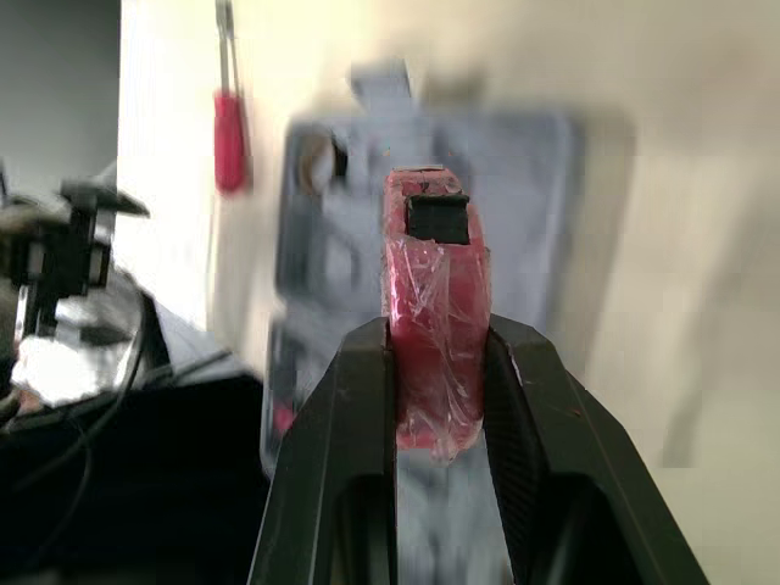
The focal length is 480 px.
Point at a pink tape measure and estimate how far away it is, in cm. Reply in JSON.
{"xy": [436, 267], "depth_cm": 8.2}
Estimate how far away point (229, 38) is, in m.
0.402
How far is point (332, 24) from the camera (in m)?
0.297
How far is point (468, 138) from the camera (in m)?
0.214
